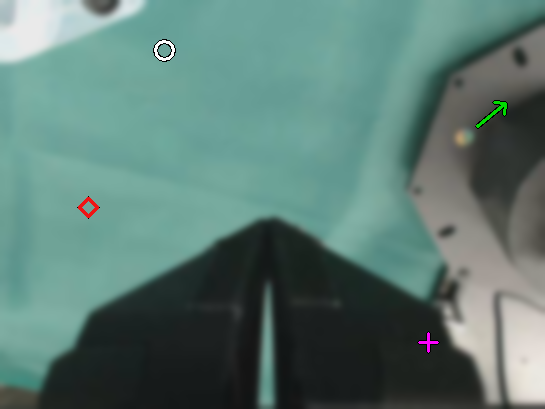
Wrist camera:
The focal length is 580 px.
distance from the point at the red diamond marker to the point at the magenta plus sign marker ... 16.4 inches.
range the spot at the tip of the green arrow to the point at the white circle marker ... 9.1 inches.
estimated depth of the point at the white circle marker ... 16.0 inches.
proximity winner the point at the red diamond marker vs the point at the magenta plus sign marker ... The point at the magenta plus sign marker.
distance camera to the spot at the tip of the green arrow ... 14.7 inches.
